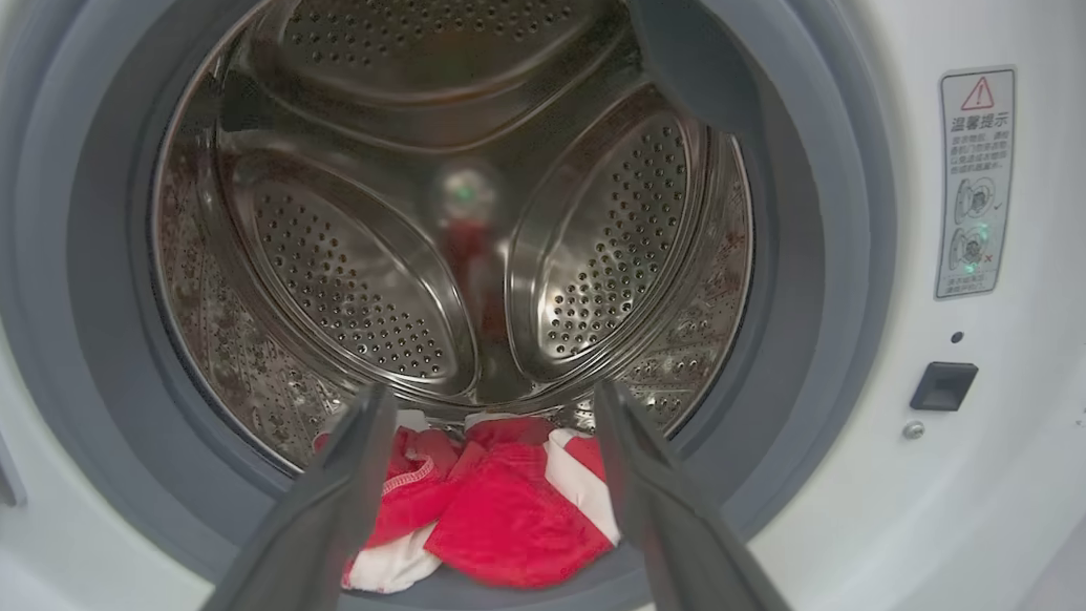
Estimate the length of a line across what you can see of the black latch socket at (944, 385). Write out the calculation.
Actual span ≈ 2.2 cm
Opposite edges: (932, 411), (955, 363)
Apparent span = √((955 - 932)² + (411 - 363)²) = 53 px
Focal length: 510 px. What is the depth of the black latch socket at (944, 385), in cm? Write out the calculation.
Distance from the camera = focal length × actual span / apparent span = 510 × 2.2 / 53 = 21.2 cm
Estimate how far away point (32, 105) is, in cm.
14.2
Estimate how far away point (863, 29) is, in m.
0.143
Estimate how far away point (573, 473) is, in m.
0.285
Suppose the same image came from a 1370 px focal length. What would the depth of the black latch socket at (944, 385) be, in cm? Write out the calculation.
Distance from the camera = focal length × actual span / apparent span = 1370 × 2.2 / 53 = 56.9 cm
